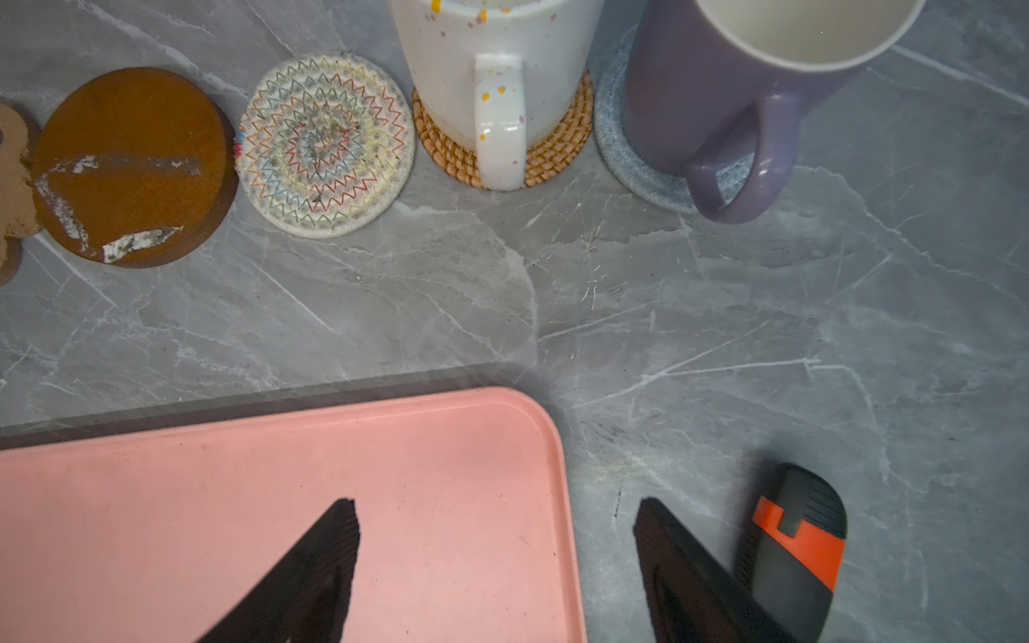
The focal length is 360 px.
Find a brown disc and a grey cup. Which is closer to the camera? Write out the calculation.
Brown disc: at (134, 175), depth ~ 20.1 cm
Grey cup: at (734, 65), depth ~ 12.6 cm
Compare the depths: 12.6 < 20.1
Closer to the camera: grey cup
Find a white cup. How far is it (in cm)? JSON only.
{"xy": [494, 54], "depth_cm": 12.4}
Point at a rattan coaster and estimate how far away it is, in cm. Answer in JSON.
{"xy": [552, 155], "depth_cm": 20.7}
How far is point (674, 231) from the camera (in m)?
0.208
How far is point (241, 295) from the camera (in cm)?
20.5
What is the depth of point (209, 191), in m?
0.201
